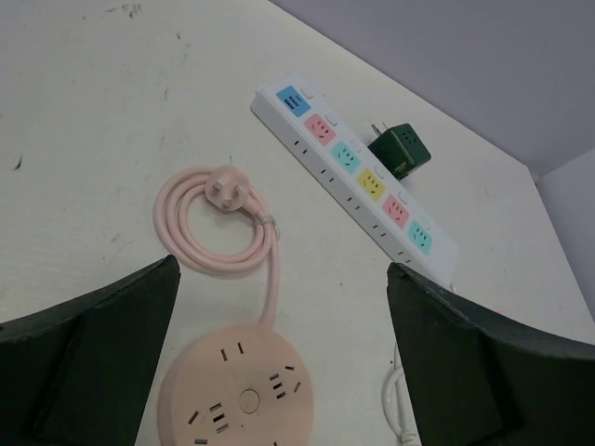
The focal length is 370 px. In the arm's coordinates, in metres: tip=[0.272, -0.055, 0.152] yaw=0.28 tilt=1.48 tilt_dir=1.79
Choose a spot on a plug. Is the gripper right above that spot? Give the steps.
Plug: at (400, 149)
Where the gripper would land: (175, 344)
Gap right in the picture: about 0.206 m
Gap up in the picture: about 0.252 m
Picture right, in the arm's axes = (cos(yaw), sin(yaw)) = (cos(0.28), sin(0.28)) = (0.961, 0.276)
Picture up, in the arm's axes = (-sin(yaw), cos(yaw)) = (-0.276, 0.961)
Move = gap right * picture right + gap up * picture up = 0.206 * (0.961, 0.276) + 0.252 * (-0.276, 0.961) = (0.128, 0.299) m
Goal = tip + move = (0.272, -0.055) + (0.128, 0.299) = (0.400, 0.244) m
Distance to move = sqrt(0.128^2 + 0.299^2) = 0.325 m
Lined up (within 0.02 m)? 0.325 >= 0.02, so no
